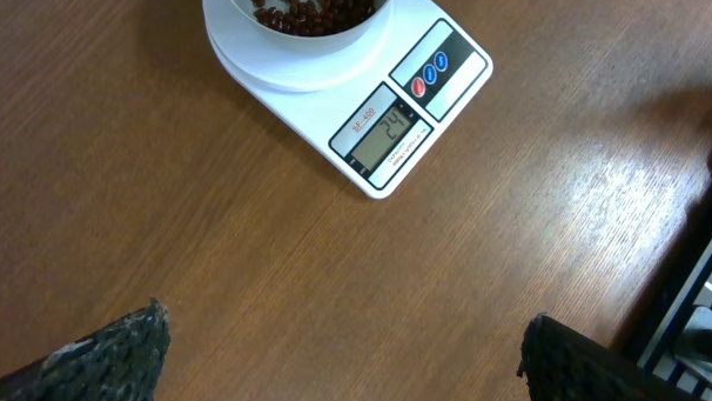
distance from the point at (442, 321) to the point at (288, 87) (inches)?
=> 8.5
Along the viewing direction, how far away is the point at (248, 95) (inches)?
=> 12.3
the point at (415, 167) further than 5 in from cam
Return a boolean.
=> true
From the camera, how far is the point at (442, 321) (inches)?
=> 11.9
What's the distance to the point at (550, 27) from the camera position (inches)?
=> 13.3
how far is the point at (550, 27) from the point at (243, 119) in real life
(Unit: inches)
=> 11.1
What's the z-distance of the point at (243, 119) from the camera (inches)?
=> 12.2
